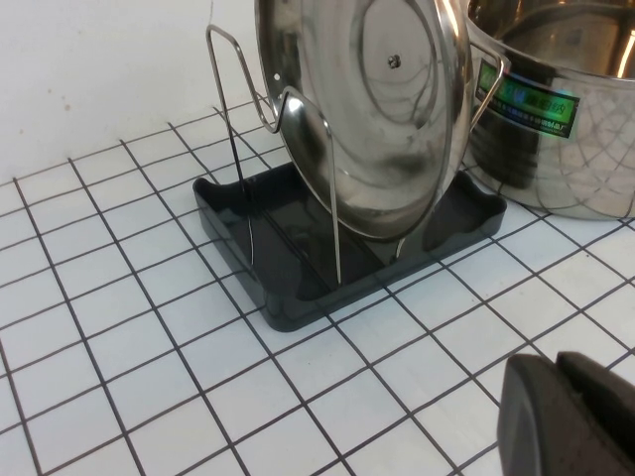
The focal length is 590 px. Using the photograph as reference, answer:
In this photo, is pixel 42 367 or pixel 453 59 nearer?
pixel 453 59

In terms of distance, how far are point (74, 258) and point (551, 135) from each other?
14.36 inches

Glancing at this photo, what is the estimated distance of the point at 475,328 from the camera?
389 mm

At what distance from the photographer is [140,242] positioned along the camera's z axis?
0.468 meters

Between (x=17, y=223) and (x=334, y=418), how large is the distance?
1.059 feet

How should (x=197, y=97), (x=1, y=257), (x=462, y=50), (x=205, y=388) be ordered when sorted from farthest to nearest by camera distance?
1. (x=197, y=97)
2. (x=1, y=257)
3. (x=205, y=388)
4. (x=462, y=50)

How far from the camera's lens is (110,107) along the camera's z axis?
57.2 centimetres

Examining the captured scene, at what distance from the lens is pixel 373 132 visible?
1.317 feet

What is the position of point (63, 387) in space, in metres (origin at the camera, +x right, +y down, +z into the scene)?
(-0.161, 0.093, 0.378)

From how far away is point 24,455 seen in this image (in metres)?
0.344

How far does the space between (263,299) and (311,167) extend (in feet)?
0.374

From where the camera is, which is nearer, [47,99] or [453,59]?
[453,59]

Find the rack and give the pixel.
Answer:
(299, 239)

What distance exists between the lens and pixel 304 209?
48.2 cm

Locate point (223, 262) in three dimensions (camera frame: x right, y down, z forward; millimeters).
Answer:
(-71, 16, 445)

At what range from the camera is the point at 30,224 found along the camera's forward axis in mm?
495

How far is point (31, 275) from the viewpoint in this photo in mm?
455
